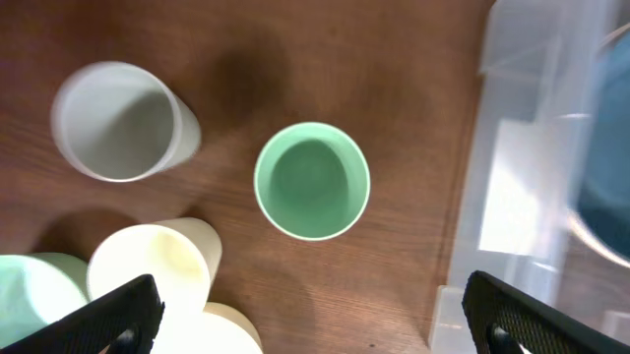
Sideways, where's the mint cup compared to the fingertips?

left 0.3 cm

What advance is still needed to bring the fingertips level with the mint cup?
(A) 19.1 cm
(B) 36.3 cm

A

